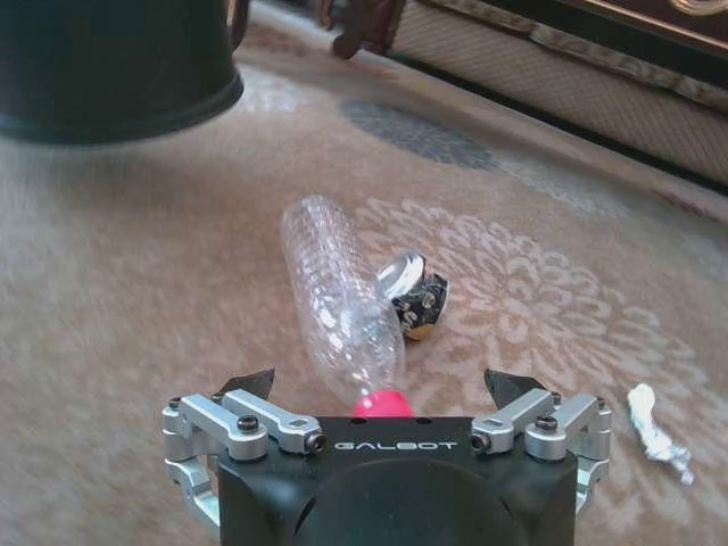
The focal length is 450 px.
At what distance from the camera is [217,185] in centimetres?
47.1

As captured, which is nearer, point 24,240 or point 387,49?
point 24,240

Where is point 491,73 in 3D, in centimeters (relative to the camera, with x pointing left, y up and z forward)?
(-55.2, 83.9, 183.5)

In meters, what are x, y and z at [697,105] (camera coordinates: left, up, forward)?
(-1.226, 0.617, 1.597)

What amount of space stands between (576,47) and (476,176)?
1.226m

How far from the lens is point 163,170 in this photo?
46.1 centimetres

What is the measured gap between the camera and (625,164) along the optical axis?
1568 millimetres

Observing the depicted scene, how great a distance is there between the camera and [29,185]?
1.200 feet

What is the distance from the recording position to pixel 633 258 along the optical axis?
707 millimetres

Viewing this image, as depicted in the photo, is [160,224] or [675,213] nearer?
[160,224]

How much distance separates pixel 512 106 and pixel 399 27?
58.9cm

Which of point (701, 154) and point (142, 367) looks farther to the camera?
point (701, 154)

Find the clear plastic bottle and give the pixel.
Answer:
(339, 297)

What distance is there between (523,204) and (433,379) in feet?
1.755

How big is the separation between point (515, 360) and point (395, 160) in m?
0.458

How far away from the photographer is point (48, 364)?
23.7 centimetres

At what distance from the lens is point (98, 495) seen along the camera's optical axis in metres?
0.193

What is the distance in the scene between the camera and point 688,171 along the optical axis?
5.583 feet
